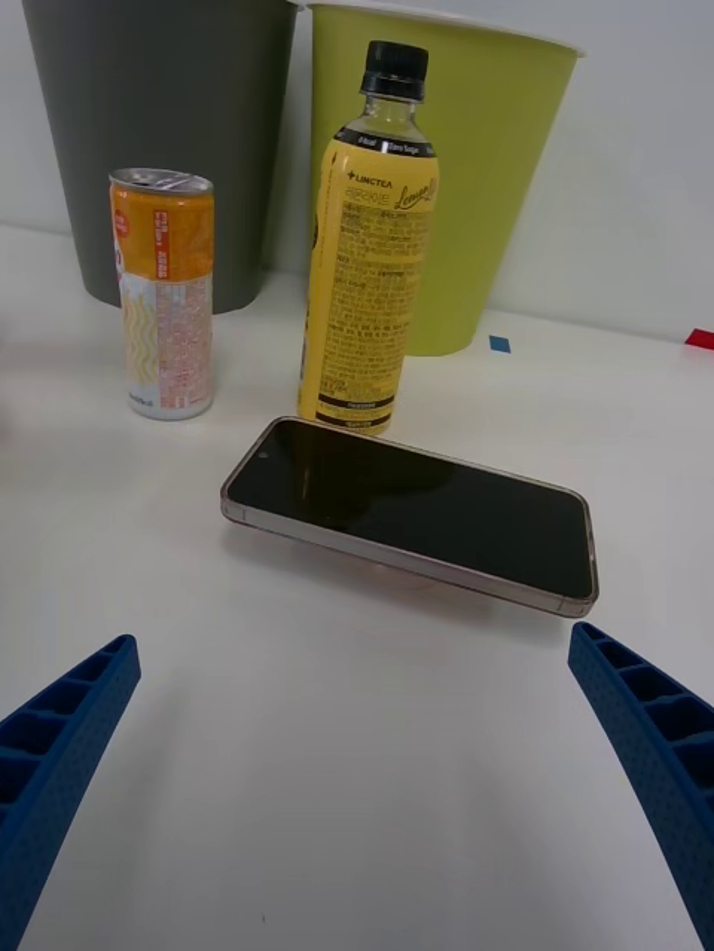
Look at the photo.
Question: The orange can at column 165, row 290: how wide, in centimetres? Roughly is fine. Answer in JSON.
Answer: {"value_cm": 5}

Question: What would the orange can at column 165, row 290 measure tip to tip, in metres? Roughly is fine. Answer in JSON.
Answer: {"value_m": 0.14}

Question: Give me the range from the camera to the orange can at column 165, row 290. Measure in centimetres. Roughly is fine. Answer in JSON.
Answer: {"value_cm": 31}

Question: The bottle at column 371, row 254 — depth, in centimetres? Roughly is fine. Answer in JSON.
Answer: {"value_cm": 30}

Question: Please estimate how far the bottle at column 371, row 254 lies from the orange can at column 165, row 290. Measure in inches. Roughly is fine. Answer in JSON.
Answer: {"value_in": 4}

